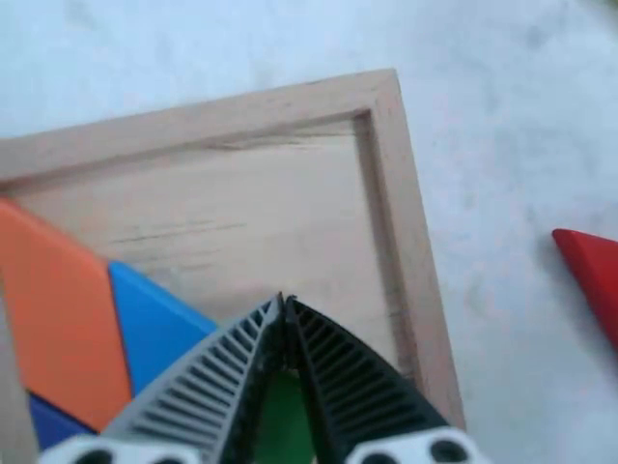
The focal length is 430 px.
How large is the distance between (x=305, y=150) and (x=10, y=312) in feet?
0.28

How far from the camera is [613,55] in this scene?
0.437 ft

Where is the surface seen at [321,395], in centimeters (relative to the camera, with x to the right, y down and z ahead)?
(0.2, 3.3, 9.0)

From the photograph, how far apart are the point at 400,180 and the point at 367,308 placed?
0.125 ft

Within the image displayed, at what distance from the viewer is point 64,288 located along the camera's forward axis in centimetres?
11.0

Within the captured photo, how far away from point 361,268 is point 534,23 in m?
0.09

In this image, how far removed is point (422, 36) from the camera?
0.13 meters

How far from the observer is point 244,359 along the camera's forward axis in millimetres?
100

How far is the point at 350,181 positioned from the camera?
0.12 metres

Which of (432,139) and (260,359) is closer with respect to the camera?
(260,359)

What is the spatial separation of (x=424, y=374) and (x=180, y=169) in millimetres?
90

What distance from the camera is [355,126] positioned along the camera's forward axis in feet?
0.41

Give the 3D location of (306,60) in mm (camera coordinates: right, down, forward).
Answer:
(-1, -49, 123)

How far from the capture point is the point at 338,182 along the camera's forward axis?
12.4cm

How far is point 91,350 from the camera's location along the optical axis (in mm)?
111
